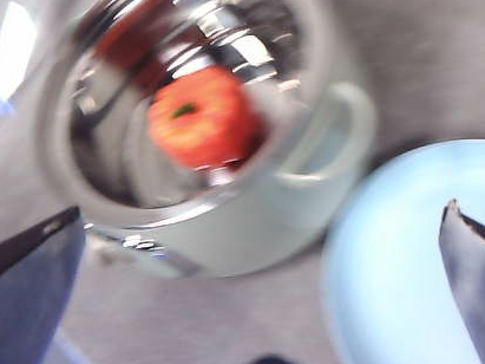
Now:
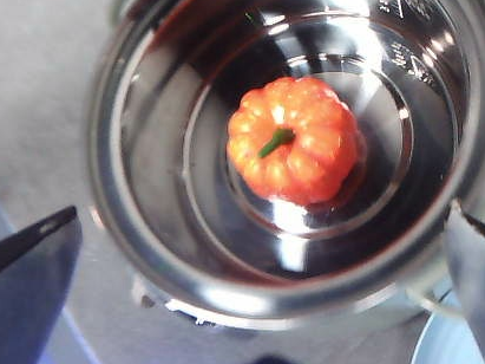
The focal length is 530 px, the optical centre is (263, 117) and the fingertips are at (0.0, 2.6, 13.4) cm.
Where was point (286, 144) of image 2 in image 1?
[193, 112]
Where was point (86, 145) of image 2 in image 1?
[40, 147]
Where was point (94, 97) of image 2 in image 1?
[48, 105]
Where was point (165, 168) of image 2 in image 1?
[116, 161]
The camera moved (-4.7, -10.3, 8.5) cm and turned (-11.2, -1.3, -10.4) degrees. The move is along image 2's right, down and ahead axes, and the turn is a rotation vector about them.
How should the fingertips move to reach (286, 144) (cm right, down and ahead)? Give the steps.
Same point in image 1: (193, 112)
Lens distortion: small
Without the rotation = (193, 112) rotated by (11.2, 1.3, 10.4) degrees = (215, -4)
Parallax in y = -4 − 144 = -148 px
Pixels from centre = -4 − 117 = -121 px
Depth = (focal length × move down − pixels from centre × move ahead) ÷ parallax = (530 × (-10.3) − (-121) × 8.5) ÷ (-148) = (-5459 − (-1028.5)) ÷ (-148) = -4430.5 ÷ (-148) = 29.9 cm
Right of the camera = (x − centre x) × depth ÷ focal length = (286 − 263) × 29.9 ÷ 530 = 1.3 cm
Down from the camera = (y − centre y) × depth ÷ focal length = (144 − 117) × 29.9 ÷ 530 = 1.5 cm
Offset = (right, down, depth) − fingertips = (1.3, 1.5, 29.9) − (0.0, 2.6, 13.4) = (1.3, -1.1, 16.5) cm
Would closing now pinch that exact spot? no
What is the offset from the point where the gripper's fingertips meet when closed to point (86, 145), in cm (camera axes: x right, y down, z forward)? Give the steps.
Same point in image 1: (40, 147)
Lens distortion: small
Without the rotation = (40, 147) rotated by (11.2, 1.3, 10.4) degrees = (58, 3)
Parallax in y = 3 − 145 = -142 px
Pixels from centre = 3 − 117 = -114 px
Depth = (focal length × move down − pixels from centre × move ahead) ÷ parallax = (530 × (-10.3) − (-114) × 8.5) ÷ (-142) = (-5459 − (-969)) ÷ (-142) = -4490 ÷ (-142) = 31.6 cm
Right of the camera = (x − centre x) × depth ÷ focal length = (86 − 263) × 31.6 ÷ 530 = -10.6 cm
Down from the camera = (y − centre y) × depth ÷ focal length = (145 − 117) × 31.6 ÷ 530 = 1.7 cm
Offset = (right, down, depth) − fingertips = (-10.6, 1.7, 31.6) − (0.0, 2.6, 13.4) = (-10.6, -0.9, 18.2) cm
Would closing now pinch that exact spot? no
